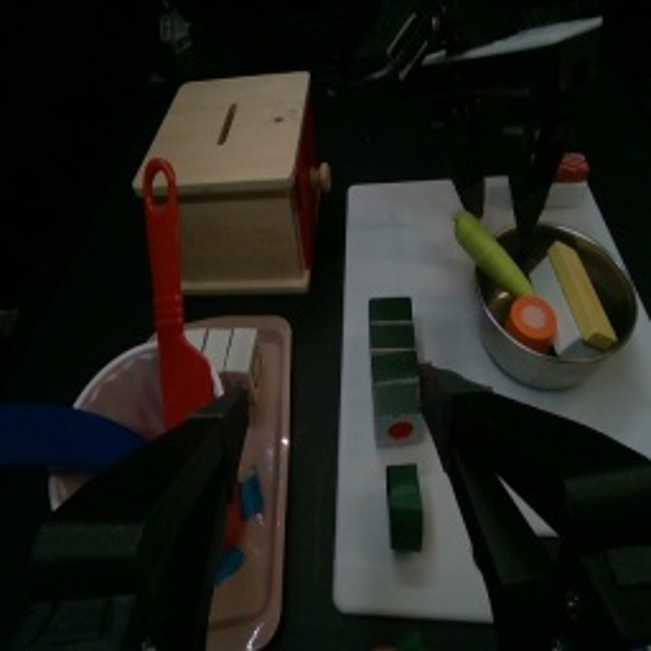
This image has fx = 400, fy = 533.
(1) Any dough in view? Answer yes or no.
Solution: No
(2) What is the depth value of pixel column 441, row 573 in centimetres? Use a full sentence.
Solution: In this image, the depth of pixel column 441, row 573 is roughly 24.3 cm.
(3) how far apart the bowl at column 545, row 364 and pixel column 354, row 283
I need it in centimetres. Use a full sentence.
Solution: From the bowl at column 545, row 364 to pixel column 354, row 283 it is 16.4 cm.
